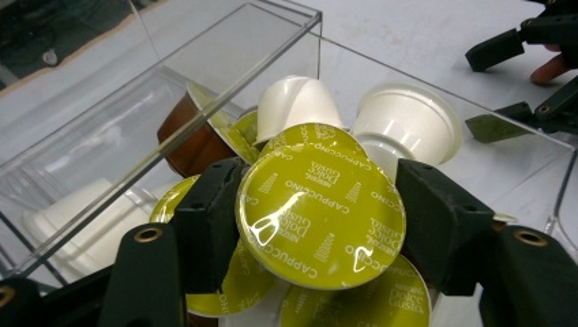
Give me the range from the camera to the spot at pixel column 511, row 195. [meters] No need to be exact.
0.24
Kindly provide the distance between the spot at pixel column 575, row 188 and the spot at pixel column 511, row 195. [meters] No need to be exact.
0.04
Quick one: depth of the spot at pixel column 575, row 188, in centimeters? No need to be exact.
21
